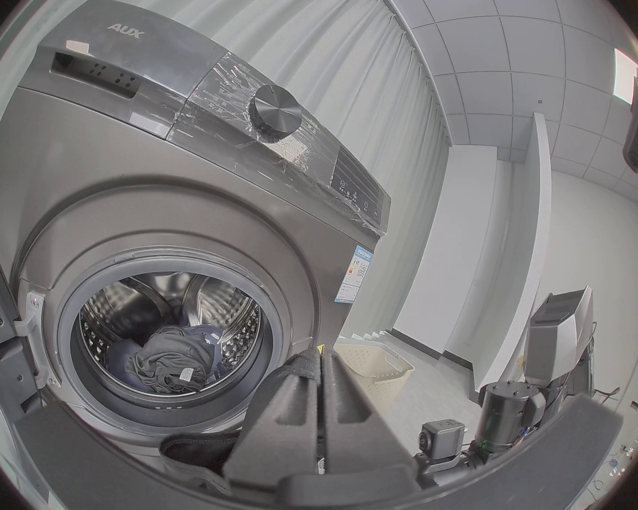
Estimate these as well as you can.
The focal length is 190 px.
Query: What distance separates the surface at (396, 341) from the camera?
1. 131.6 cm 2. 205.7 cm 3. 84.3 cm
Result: 2
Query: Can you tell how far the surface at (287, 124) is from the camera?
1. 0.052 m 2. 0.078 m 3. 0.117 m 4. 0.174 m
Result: 4
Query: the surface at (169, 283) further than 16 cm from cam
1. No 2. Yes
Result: 2
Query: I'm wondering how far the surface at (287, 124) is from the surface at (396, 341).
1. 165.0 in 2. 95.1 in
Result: 2
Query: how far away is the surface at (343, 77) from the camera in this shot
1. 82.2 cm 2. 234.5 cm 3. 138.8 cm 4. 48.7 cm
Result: 1
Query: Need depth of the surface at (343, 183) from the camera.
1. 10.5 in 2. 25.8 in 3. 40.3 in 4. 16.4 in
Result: 1
